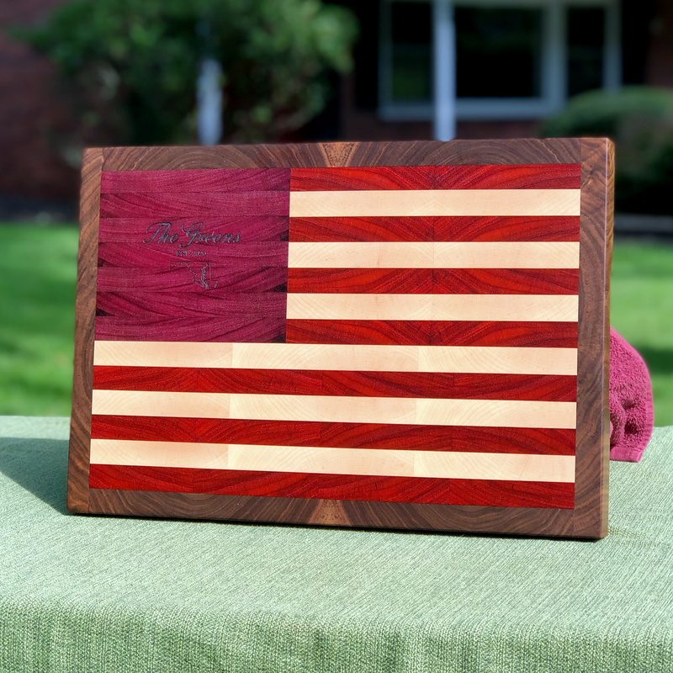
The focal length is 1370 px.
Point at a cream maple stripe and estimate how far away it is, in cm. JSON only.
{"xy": [339, 357], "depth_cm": 115.8}
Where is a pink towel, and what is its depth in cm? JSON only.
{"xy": [628, 401], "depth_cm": 138.0}
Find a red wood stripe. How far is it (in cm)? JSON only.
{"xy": [331, 488], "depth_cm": 115.0}
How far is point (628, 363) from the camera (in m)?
1.35
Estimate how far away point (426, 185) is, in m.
1.15
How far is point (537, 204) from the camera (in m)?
1.13
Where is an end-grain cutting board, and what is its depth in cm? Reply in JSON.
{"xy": [346, 333], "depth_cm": 115.8}
